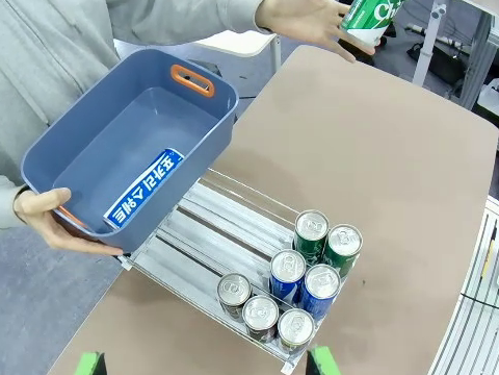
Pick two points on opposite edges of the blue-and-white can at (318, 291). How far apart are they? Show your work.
True size ≈ 4.9 cm
Endpoints: (303, 283), (334, 299)
Size in pixels = √((334 - 303)² + (299 - 283)²) = 35 px
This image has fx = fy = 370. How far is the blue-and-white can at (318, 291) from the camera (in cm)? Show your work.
Depth = focal length · true size / size in pixels = 370 · 4.9 / 35 = 51.8 cm
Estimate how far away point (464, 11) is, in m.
2.18
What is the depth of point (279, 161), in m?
0.77
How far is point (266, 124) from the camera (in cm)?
81.9
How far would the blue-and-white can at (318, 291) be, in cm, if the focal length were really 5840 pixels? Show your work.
Depth = focal length · true size / size in pixels = 5840 · 4.9 / 35 = 817.6 cm
